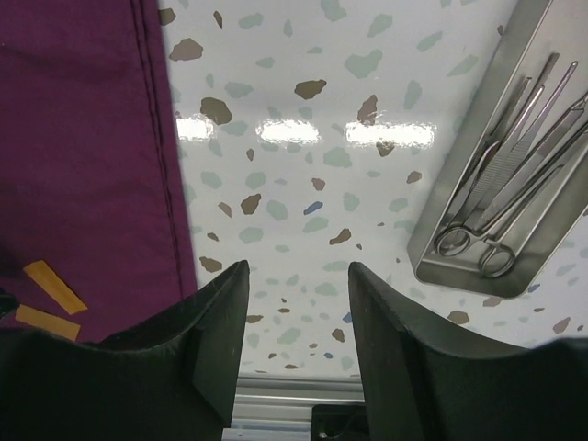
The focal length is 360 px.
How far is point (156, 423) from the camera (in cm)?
6.2
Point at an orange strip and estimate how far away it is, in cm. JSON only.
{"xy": [39, 271], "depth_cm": 30.5}
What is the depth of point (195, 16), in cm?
20.2
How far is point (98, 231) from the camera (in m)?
0.281
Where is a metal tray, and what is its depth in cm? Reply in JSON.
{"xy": [560, 25], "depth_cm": 19.8}
